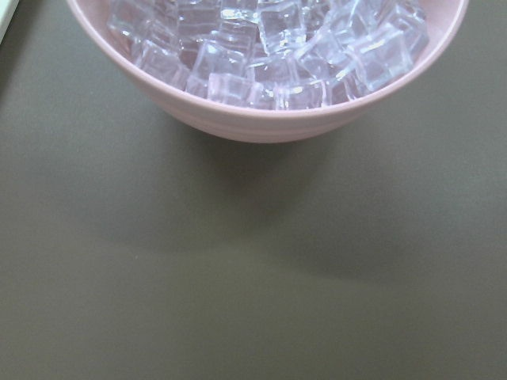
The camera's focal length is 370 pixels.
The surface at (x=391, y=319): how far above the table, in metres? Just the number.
0.000
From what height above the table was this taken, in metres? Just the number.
0.233
